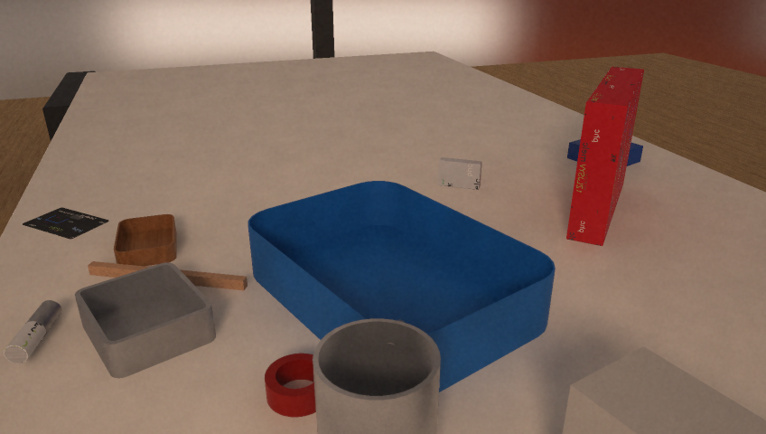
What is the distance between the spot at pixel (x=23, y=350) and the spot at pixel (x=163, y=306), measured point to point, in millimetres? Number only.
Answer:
114
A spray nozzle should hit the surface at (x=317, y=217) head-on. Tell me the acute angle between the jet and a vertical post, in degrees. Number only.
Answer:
90
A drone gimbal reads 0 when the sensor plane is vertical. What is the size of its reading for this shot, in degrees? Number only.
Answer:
25
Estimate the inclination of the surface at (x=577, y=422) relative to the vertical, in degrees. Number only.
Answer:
0
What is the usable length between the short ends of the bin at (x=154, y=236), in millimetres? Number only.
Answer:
80
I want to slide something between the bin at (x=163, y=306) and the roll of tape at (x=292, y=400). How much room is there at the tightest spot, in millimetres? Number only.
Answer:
79
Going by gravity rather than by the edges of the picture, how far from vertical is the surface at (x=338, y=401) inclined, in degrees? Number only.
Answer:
0
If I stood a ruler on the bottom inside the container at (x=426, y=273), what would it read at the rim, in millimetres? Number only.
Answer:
55
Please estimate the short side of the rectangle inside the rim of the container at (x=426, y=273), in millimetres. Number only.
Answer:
181
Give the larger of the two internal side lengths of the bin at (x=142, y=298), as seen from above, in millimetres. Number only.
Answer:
91
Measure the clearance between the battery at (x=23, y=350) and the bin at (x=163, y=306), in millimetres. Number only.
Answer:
21
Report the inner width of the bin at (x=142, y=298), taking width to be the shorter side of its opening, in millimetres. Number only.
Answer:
78
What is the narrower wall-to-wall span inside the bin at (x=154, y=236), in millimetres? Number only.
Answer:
56
